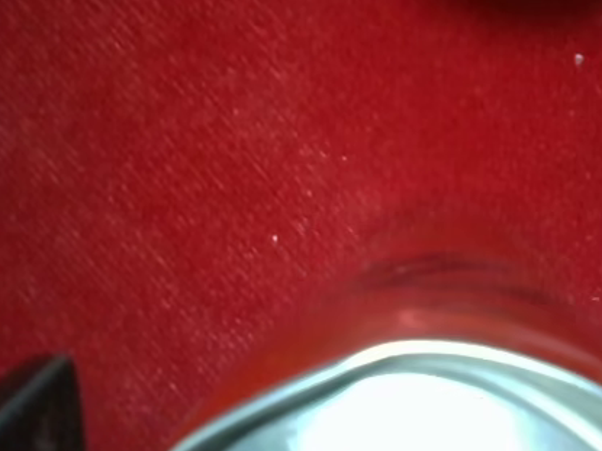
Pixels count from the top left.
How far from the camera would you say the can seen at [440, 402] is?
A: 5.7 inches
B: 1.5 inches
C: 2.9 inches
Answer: C
